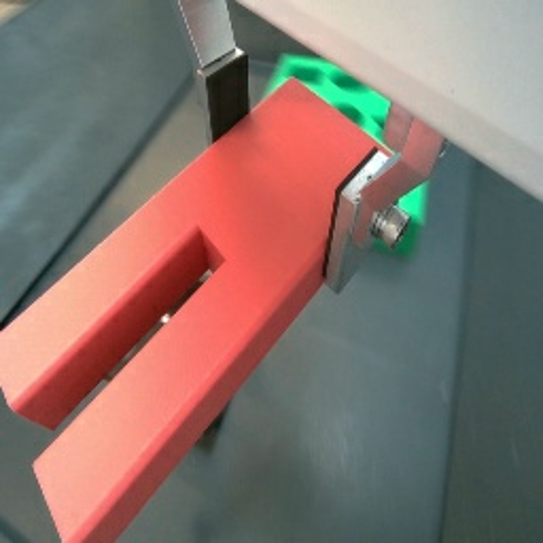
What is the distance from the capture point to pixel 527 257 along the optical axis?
1.083 ft

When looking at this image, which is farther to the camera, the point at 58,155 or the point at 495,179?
the point at 58,155

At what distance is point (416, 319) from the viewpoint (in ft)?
1.20

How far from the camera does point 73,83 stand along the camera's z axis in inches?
19.47

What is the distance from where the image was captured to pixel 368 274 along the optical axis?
0.40 meters

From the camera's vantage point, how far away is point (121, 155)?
20.38 inches

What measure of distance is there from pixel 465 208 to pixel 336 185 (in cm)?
37.2

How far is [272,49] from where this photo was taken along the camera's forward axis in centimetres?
62.8

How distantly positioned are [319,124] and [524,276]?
0.29 m

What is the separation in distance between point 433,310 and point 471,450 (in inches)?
4.76

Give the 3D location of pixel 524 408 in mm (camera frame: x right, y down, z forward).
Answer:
(210, 83, 266)

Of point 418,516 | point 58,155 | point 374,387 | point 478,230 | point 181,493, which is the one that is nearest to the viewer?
point 418,516

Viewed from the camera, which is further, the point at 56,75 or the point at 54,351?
the point at 56,75

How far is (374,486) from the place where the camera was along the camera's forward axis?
29.4 centimetres

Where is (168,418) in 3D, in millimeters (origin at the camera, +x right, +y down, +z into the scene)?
(-32, 36, 108)

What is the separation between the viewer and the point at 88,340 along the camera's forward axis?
12.0 cm

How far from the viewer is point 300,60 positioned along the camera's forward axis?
538mm

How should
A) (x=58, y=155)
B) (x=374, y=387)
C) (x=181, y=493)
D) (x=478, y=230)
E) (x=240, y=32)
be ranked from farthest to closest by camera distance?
(x=240, y=32), (x=58, y=155), (x=478, y=230), (x=374, y=387), (x=181, y=493)

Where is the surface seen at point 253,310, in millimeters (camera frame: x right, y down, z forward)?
(-4, 11, 122)

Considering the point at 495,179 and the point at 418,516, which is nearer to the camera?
the point at 418,516

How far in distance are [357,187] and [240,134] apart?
0.222ft

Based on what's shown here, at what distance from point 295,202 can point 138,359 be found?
3.04 inches

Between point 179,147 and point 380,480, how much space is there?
451 millimetres
